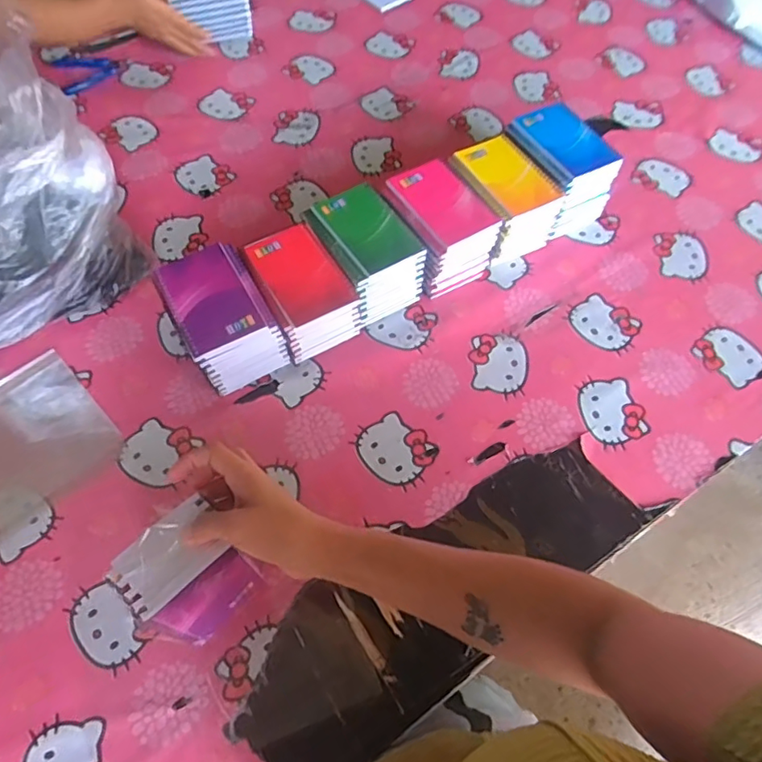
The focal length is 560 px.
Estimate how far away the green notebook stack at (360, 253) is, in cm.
68.9
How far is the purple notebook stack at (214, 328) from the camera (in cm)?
63.4
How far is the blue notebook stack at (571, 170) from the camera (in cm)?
75.2
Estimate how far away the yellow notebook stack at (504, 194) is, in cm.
73.1
